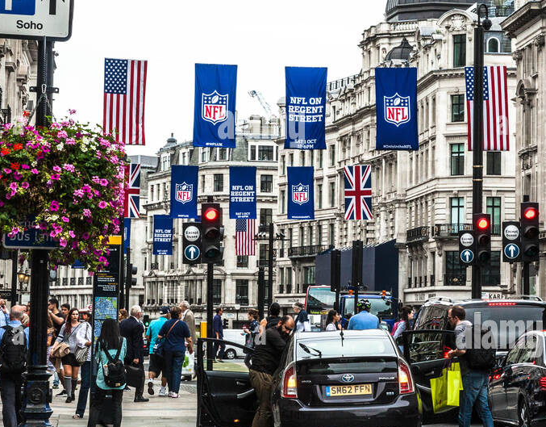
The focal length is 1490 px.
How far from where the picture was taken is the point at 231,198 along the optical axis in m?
51.8

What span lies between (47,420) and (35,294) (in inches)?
40.0

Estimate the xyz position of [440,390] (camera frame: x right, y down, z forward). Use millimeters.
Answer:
(2492, 2622, 22276)

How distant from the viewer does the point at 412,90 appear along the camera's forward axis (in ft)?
132

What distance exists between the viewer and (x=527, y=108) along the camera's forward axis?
7603 cm

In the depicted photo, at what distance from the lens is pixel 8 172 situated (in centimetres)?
1293

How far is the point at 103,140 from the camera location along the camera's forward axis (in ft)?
49.6

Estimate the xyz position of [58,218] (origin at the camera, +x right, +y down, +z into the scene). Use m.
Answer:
(-1.81, 0.04, 12.55)

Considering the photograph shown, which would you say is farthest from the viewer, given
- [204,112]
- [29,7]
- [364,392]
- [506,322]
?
[204,112]

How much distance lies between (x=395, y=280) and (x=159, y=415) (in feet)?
124

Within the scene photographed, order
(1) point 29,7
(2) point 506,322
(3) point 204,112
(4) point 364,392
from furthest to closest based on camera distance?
(3) point 204,112
(2) point 506,322
(4) point 364,392
(1) point 29,7

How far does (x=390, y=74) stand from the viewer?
4058cm

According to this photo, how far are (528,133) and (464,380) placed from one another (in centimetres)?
5882

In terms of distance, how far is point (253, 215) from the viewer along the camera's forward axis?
53.9m

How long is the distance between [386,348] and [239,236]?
190 ft

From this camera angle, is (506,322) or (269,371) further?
(506,322)

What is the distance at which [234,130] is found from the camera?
3907 centimetres

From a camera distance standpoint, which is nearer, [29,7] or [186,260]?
[29,7]

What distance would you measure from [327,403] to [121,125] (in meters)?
20.8

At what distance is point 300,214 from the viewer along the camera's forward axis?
53227 millimetres

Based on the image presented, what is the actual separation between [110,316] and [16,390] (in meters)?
5.20

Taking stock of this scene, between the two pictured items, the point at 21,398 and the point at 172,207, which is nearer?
the point at 21,398

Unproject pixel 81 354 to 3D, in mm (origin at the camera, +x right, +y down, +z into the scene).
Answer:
(-3295, 2431, 25773)
